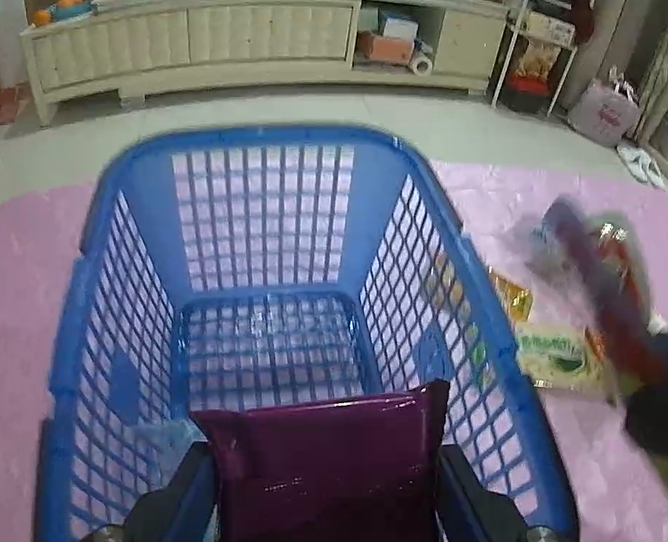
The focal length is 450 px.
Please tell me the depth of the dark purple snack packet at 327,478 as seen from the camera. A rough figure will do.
10 cm
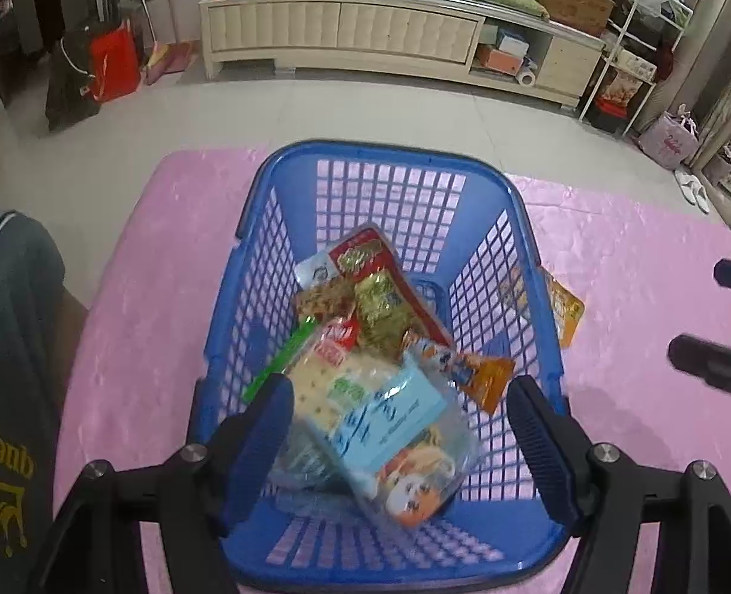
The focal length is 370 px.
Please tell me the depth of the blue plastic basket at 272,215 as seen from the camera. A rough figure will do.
23 cm
